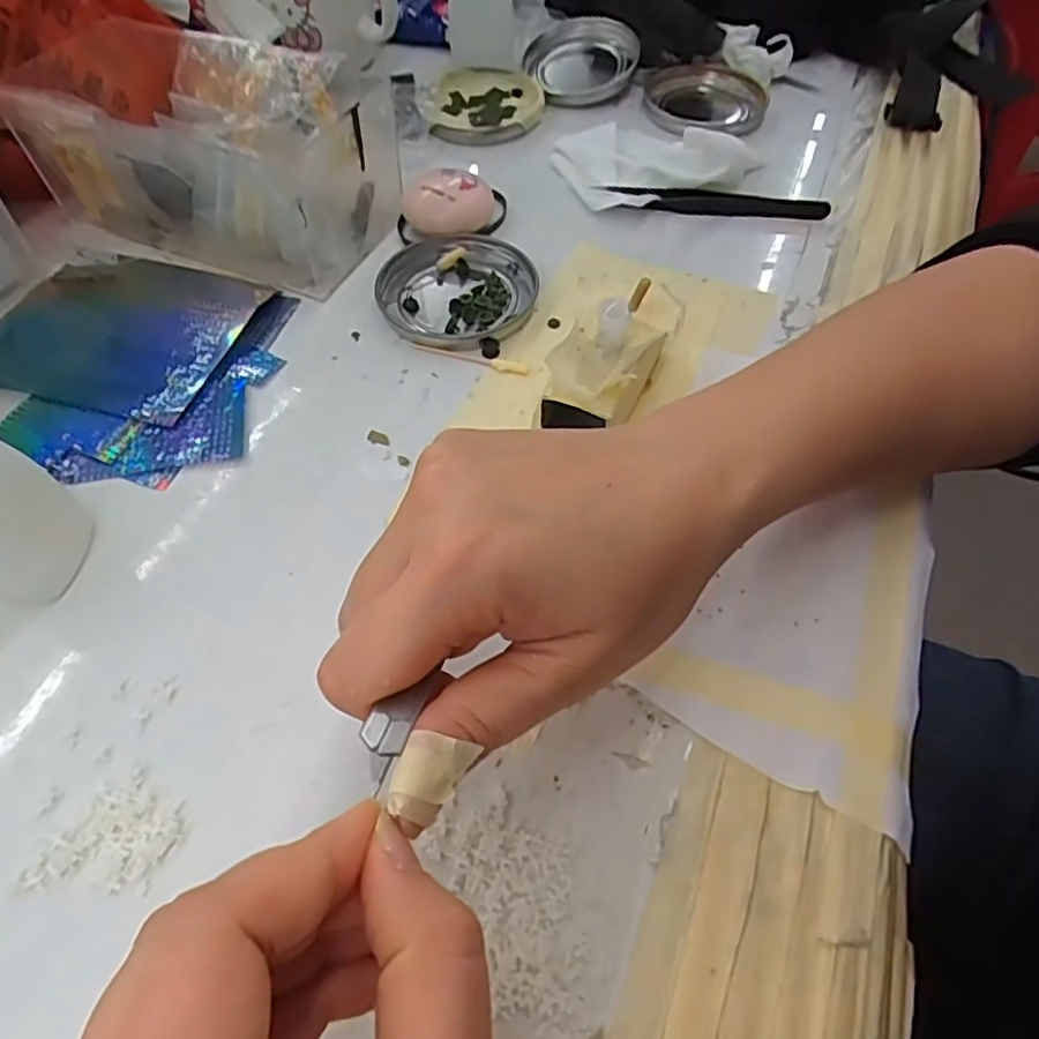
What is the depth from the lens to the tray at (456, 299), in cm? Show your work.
Edges: (373, 290), (538, 290)
Actual span parallel to the image plane ≈ 8.3 cm
Span in the image = 538 − 373 = 165 px
Focal length ≈ 700 px
Depth = focal length × actual span / span in the image = 700 × 8.3 / 165 = 35.2 cm
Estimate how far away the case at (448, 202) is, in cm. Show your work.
Edges: (402, 201), (495, 201)
Actual span parallel to the image plane ≈ 5.0 cm
Span in the image = 495 − 402 = 93 px
Depth = focal length × actual span / span in the image = 700 × 5.0 / 93 = 37.6 cm
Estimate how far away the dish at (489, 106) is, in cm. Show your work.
Edges: (417, 103), (545, 103)
Actual span parallel to the image plane ≈ 8.3 cm
Span in the image = 545 − 417 = 128 px
Depth = focal length × actual span / span in the image = 700 × 8.3 / 128 = 45.4 cm
